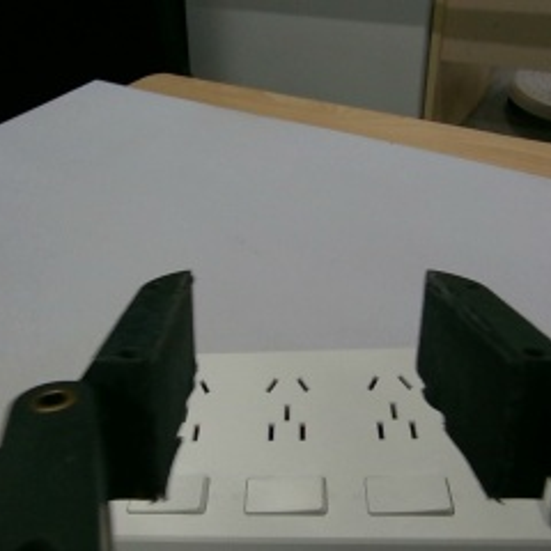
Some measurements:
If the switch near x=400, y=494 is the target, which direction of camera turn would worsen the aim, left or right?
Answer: Left
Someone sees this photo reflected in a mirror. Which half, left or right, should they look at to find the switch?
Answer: Left
